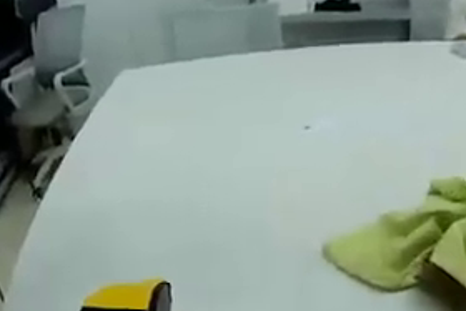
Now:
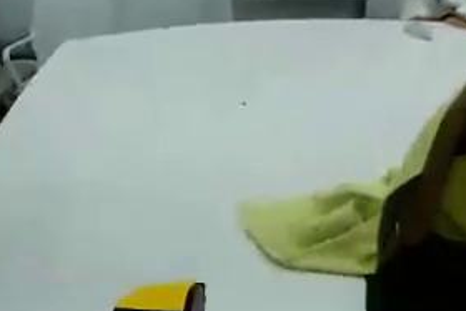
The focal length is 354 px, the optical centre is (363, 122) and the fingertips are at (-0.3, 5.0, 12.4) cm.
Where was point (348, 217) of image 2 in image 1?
[431, 234]
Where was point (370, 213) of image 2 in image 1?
[445, 228]
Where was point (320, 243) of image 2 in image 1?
[403, 261]
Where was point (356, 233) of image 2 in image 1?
[434, 247]
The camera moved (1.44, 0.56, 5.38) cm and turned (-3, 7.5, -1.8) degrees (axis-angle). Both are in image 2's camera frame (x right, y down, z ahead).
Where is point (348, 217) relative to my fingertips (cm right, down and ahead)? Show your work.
In image 1: (431, 234)
Lens distortion: too large to triangulate
Depth by eye ≈ 33.3 cm
Right of the camera ≈ -1.5 cm
Down from the camera ≈ 9.1 cm
From the fingertips = (right, down, depth) - fingertips = (-1.5, 9.1, 33.3) - (-0.3, 5.0, 12.4) = (-1.2, 4.1, 20.9) cm
Would the fingertips close on that exact spot? no
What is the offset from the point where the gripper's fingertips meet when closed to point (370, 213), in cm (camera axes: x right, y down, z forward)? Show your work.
In image 1: (445, 228)
Lens distortion: too large to triangulate
Depth by eye ≈ 33.8 cm
Right of the camera ≈ 0.6 cm
Down from the camera ≈ 8.9 cm
From the fingertips = (right, down, depth) - fingertips = (0.6, 8.9, 33.8) - (-0.3, 5.0, 12.4) = (0.9, 3.9, 21.4) cm
Would the fingertips close on that exact spot? no
